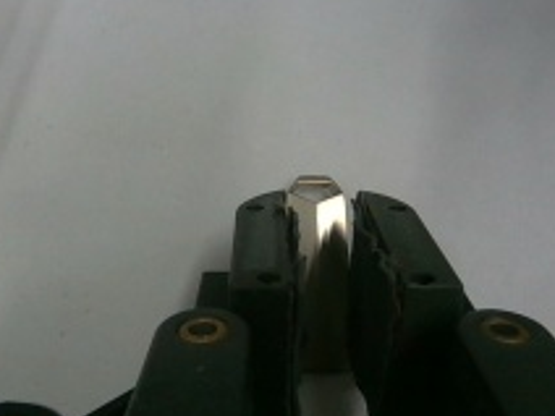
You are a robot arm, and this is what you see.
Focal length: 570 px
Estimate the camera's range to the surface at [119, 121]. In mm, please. Around 124 mm.
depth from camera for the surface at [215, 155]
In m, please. Close to 0.122 m.
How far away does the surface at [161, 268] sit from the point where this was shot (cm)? Looks like 11.3 cm.
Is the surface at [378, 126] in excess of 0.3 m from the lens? No
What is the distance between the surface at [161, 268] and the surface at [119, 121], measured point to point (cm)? Looks like 3.5 cm.
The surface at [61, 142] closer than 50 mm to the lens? No
